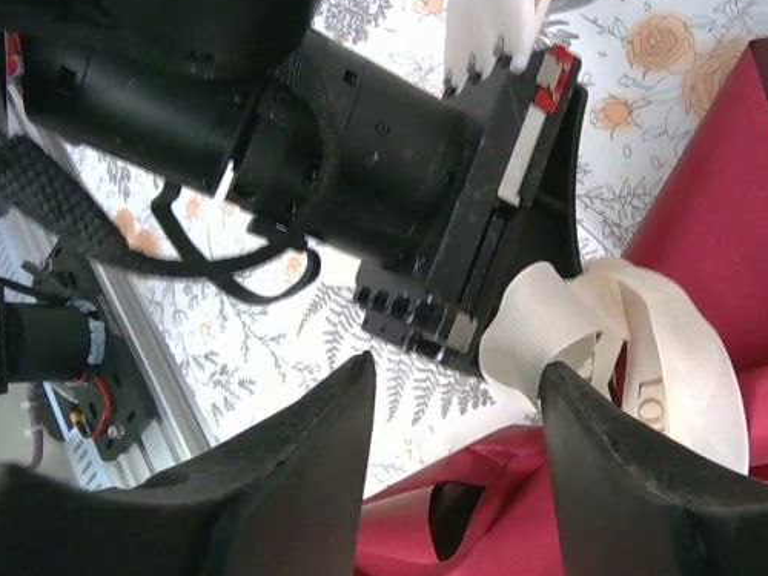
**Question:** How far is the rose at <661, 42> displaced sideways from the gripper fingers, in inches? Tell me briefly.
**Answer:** 3.8 in to the right.

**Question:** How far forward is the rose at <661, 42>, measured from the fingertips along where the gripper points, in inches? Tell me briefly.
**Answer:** Estimated 7.9 in.

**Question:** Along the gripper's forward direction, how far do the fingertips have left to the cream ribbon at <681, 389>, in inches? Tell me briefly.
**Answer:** Roughly 0.4 in ahead of the tips.

